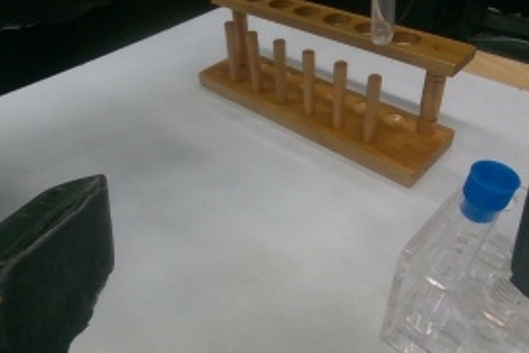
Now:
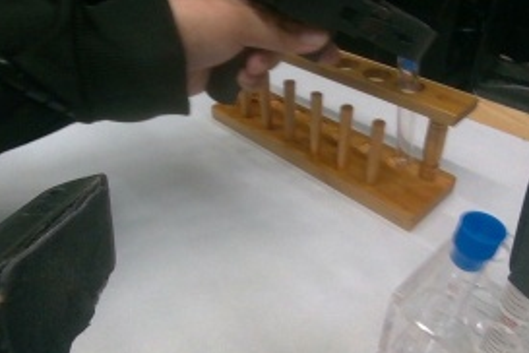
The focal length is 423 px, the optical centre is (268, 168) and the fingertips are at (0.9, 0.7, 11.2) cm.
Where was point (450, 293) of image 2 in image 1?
[459, 247]
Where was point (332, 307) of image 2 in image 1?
[336, 269]
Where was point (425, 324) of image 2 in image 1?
[435, 279]
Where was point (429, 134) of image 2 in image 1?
[426, 87]
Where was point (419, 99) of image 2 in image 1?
[415, 51]
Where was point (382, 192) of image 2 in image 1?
[380, 150]
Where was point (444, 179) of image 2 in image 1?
[442, 133]
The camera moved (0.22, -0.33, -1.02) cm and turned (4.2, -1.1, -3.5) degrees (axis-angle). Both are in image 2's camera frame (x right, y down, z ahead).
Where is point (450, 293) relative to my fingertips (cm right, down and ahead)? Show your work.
Match in image 1: (459, 247)
Lens distortion: small
Without the rotation = (459, 247) rotated by (-4.2, 1.1, 3.5) degrees = (466, 293)
Disparity in x = 466 - 450 = 16 px
Pixels from centre = 466 - 268 = 198 px
Depth = (focal length × move right - pixels from centre × move ahead) / disparity = (423 × 0.22 - 198 × (-1.02)) / 16 = (93.06 - (-201.96)) / 16 = 295.02 / 16 = 18.4 cm
Right of the camera = (x - centre x) × depth / focal length = (450 - 268) × 18.4 / 423 = 7.9 cm
Down from the camera = (y - centre y) × depth / focal length = (293 - 168) × 18.4 / 423 = 5.4 cm
From the fingertips = (right, down, depth) - fingertips = (7.9, 5.4, 18.4) - (0.9, 0.7, 11.2) = (7.0, 4.7, 7.2) cm
Between the fingers? no
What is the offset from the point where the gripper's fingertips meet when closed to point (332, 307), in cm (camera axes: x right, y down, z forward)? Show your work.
Match in image 1: (336, 269)
Lens distortion: small
Without the rotation = (336, 269) rotated by (-4.2, 1.1, 3.5) degrees = (338, 307)
Disparity in x = 338 - 332 = 6 px, too small to triangulate
Depth ≈ 26.2 cm
Right of the camera = (x - centre x) × depth / focal length = (332 - 268) × 26.2 / 423 = 4.0 cm
Down from the camera = (y - centre y) × depth / focal length = (307 - 168) × 26.2 / 423 = 8.6 cm
From the fingertips = (right, down, depth) - fingertips = (4.0, 8.6, 26.2) - (0.9, 0.7, 11.2) = (3.1, 7.9, 15.0) cm
Between the fingers? no
